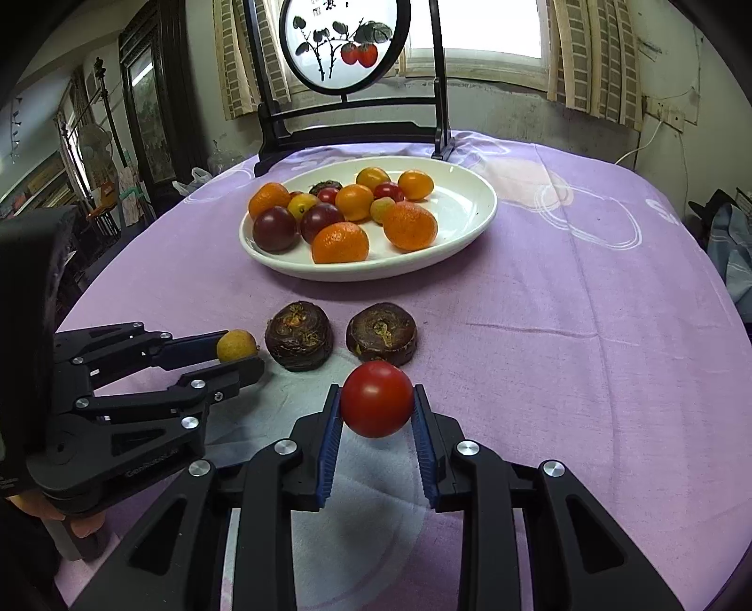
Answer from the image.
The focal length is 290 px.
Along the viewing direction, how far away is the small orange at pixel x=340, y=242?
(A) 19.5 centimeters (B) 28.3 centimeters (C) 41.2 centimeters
(A)
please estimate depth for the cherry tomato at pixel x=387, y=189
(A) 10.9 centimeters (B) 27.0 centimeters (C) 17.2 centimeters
(B)
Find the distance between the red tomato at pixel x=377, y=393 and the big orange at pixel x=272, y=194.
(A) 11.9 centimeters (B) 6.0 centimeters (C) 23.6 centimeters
(C)
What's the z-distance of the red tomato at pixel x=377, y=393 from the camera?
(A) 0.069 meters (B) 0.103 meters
(B)
